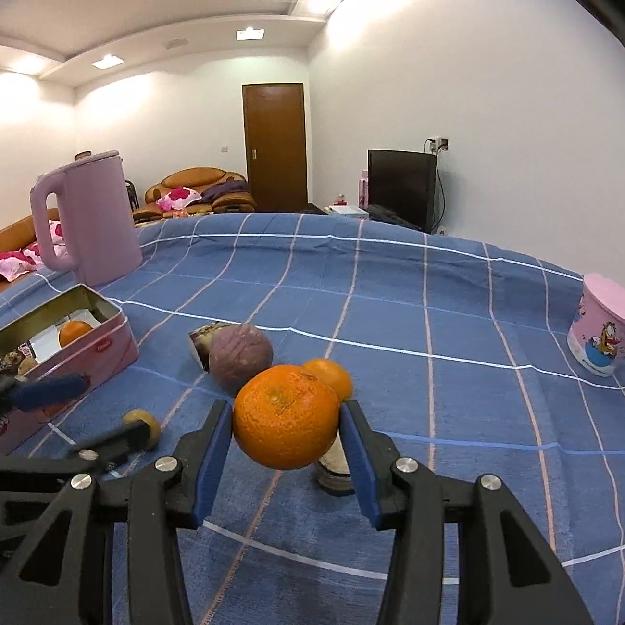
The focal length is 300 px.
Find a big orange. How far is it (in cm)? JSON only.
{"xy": [286, 417], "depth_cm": 10.7}
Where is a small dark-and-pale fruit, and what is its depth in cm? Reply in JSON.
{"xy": [334, 469], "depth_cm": 13.1}
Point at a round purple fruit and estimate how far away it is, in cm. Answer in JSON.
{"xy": [240, 358], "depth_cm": 19.1}
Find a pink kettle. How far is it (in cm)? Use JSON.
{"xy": [88, 217], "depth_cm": 36.5}
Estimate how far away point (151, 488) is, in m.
0.063
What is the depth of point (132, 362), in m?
0.248
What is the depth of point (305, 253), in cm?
38.3
